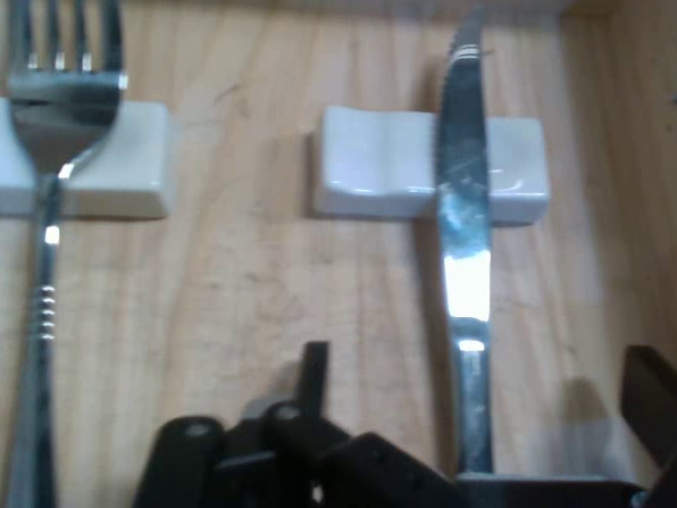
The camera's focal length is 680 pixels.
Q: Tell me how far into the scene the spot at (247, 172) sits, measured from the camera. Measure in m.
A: roughly 0.230 metres
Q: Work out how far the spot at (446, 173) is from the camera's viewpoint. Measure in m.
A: roughly 0.217 metres
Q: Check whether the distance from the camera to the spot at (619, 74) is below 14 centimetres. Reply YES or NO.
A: NO
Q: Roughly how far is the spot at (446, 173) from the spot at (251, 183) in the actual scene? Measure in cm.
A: roughly 6.4 centimetres
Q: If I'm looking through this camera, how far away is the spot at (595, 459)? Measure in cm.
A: roughly 20.6 centimetres
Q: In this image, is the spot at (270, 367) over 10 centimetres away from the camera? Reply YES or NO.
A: YES
